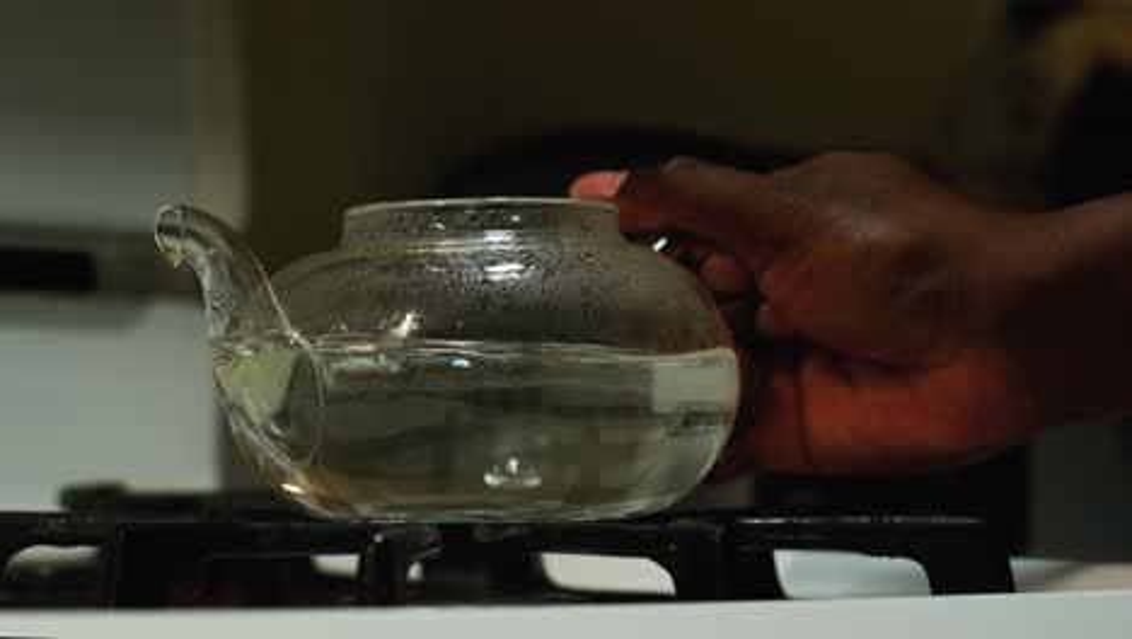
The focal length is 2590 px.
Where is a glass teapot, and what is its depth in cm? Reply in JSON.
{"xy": [465, 364], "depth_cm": 69.9}
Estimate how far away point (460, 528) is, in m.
0.70
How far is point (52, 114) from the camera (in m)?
0.92
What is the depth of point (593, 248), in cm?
73.9
